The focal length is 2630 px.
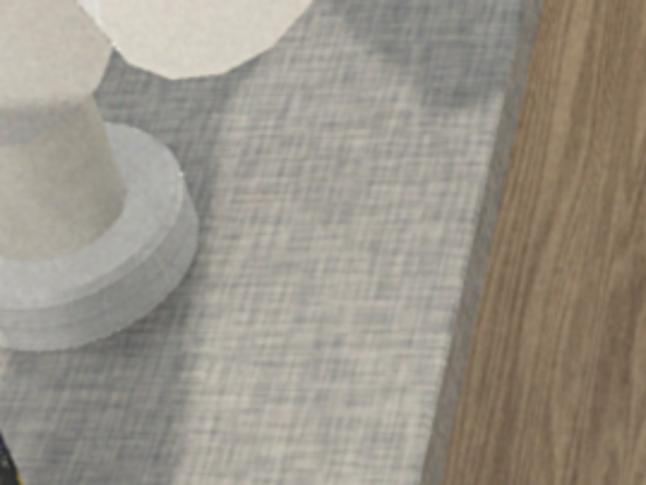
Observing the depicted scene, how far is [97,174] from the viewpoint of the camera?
1.162 metres

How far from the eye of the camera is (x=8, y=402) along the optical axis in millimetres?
1166

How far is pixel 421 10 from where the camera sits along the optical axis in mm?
1295

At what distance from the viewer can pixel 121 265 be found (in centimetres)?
116.2
